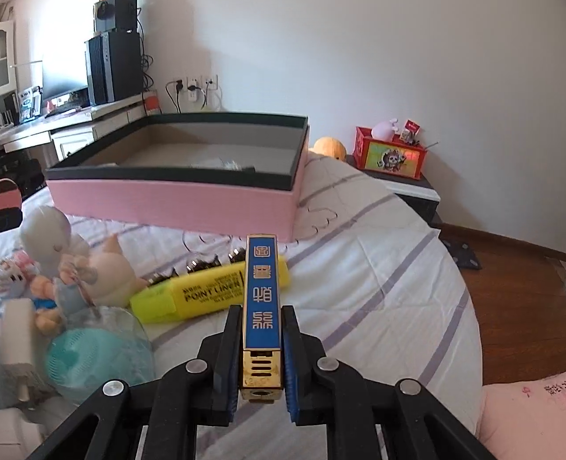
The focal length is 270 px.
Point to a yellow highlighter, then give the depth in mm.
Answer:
(211,293), 156 mm

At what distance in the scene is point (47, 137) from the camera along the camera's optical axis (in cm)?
86.6

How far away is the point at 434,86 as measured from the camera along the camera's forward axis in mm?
1106

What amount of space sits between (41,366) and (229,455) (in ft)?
0.359

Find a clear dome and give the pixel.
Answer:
(101, 355)

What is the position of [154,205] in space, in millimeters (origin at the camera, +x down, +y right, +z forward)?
(-23, -111, 219)

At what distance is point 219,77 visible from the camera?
1.213 meters

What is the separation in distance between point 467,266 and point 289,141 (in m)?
1.420

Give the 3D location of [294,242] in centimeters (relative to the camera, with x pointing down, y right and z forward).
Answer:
(1.0, 0.9, 22.3)

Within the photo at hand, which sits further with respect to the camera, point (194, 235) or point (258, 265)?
point (194, 235)

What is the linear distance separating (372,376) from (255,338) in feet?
0.261

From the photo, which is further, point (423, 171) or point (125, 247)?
point (423, 171)

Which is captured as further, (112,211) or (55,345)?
(112,211)

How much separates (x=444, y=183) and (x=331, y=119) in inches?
29.87

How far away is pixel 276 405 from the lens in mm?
112

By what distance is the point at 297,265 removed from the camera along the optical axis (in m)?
0.199

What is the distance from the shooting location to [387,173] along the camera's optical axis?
3.936 ft

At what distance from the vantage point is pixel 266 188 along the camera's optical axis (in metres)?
0.198

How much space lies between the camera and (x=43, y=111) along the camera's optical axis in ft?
4.130
